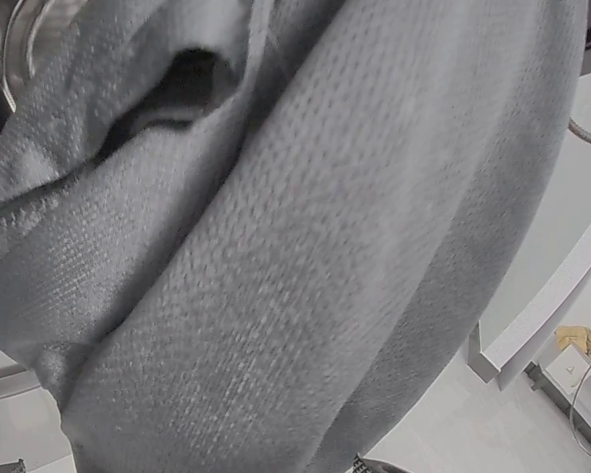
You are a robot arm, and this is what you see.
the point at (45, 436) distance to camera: 27.9 centimetres
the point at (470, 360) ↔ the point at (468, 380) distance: 20.9 centimetres
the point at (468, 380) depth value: 151.0 centimetres
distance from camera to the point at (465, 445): 103.0 centimetres
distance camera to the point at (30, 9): 28.2 centimetres
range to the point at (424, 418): 102.6 centimetres
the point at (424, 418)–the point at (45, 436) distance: 107.9 centimetres
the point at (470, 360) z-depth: 169.5 centimetres
